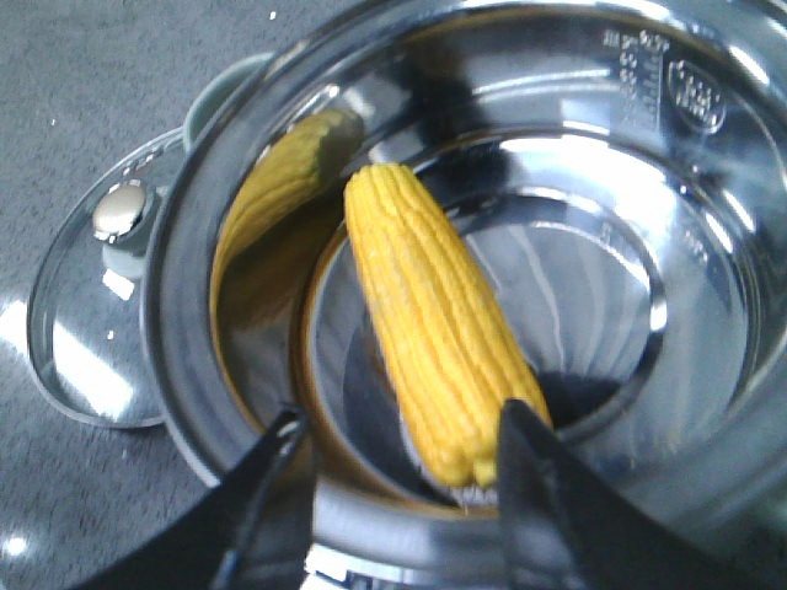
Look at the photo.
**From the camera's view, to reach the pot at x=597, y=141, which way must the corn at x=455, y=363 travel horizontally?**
right

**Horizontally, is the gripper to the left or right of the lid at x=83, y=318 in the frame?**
right

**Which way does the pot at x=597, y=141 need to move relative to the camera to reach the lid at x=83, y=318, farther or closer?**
farther

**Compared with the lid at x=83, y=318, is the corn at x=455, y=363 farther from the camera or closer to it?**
closer

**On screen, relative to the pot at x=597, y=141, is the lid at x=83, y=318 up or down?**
down

